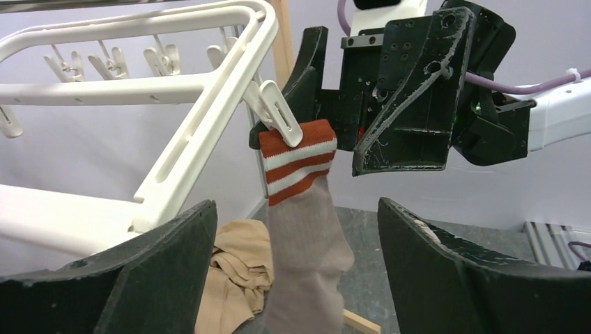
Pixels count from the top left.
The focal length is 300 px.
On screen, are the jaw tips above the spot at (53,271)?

Yes.

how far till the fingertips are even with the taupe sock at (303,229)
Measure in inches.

Around 1.6 inches.

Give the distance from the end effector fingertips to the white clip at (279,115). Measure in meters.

Around 0.076 meters.

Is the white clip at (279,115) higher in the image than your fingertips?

Yes.

